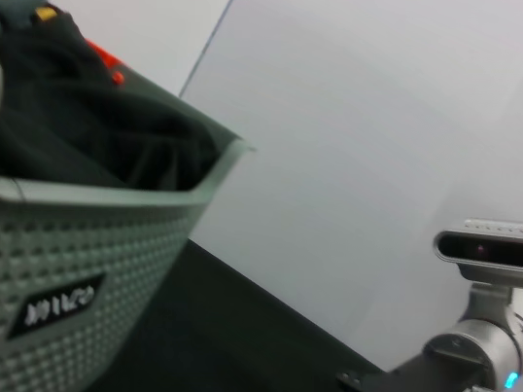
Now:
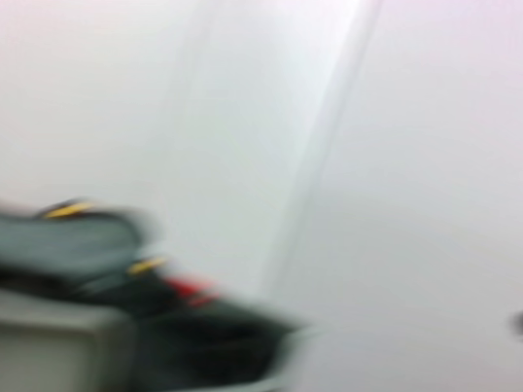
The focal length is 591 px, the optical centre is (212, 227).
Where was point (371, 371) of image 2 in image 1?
[276, 194]
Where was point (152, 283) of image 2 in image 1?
[62, 37]
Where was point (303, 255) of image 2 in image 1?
[238, 56]
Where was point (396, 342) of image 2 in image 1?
[308, 171]
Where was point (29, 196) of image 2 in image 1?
out of view
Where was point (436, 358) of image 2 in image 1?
[344, 194]
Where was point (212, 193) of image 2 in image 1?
out of view
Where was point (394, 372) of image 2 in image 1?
[298, 199]
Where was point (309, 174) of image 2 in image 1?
out of view
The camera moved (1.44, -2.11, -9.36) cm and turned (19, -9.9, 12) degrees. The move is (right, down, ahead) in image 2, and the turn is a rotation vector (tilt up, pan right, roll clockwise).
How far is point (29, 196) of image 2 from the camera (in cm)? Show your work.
Match in image 1: out of view, so can't triangulate
Estimated depth ≈ 50.4 cm
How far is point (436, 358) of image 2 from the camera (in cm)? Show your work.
Match in image 1: (344, 194)
Lens distortion: small
With the camera's turn undone = (344, 194) rotated by (-19, 9.9, -12) degrees = (474, 356)
Parallax in x = 474 - 436 = 38 px
Pixels from centre = 474 - 212 = 262 px
Depth = (focal length × move right - pixels from centre × move ahead) / parallax = (591 × 1.44 - 262 × (-9.36)) / 38 = (851.04 - (-2452.32)) / 38 = 3303.36 / 38 = 86.9 cm
